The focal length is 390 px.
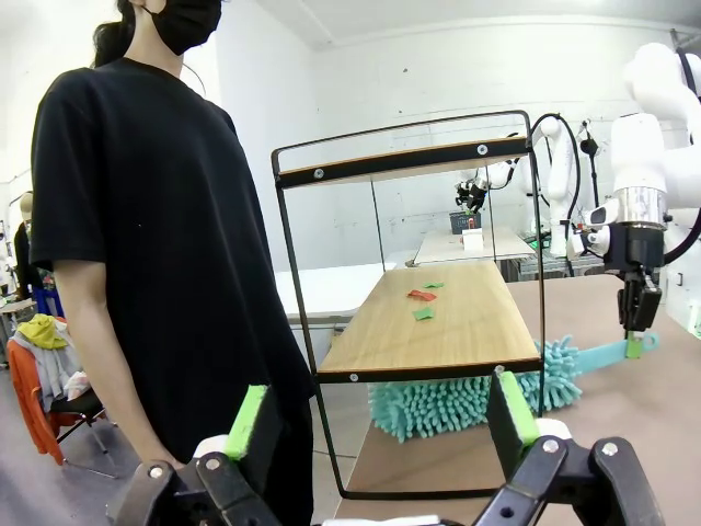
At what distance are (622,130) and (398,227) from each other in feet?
9.94

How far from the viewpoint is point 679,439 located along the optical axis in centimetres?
33.0

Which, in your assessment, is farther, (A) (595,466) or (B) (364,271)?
(B) (364,271)

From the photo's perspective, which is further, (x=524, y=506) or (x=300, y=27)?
(x=300, y=27)

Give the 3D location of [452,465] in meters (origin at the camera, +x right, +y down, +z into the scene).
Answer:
(0.108, 0.209, 0.413)

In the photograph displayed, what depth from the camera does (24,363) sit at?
1.16m

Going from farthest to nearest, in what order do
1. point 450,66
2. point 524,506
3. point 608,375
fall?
point 450,66, point 608,375, point 524,506

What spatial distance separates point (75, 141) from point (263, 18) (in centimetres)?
246.9

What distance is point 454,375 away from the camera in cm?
32.5

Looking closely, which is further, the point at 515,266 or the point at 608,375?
the point at 515,266

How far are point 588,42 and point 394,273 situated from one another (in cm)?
358.0

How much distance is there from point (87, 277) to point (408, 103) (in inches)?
128.60

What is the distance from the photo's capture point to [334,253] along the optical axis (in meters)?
3.46

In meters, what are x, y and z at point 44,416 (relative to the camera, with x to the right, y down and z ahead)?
(-1.341, 0.569, 1.237)

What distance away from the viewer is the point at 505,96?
297.9 centimetres

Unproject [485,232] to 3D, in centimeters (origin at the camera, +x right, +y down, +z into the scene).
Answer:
(77.0, -30.6, 230.3)

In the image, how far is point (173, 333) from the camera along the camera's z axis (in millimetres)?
431

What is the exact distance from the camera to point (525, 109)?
2.97 m

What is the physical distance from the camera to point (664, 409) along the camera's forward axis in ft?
1.29

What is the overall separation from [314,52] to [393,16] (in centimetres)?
82.1

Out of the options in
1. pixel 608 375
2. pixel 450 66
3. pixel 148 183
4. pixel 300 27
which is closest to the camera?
pixel 148 183

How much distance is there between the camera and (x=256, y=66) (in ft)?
6.95

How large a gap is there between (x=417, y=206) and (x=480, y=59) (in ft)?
4.71
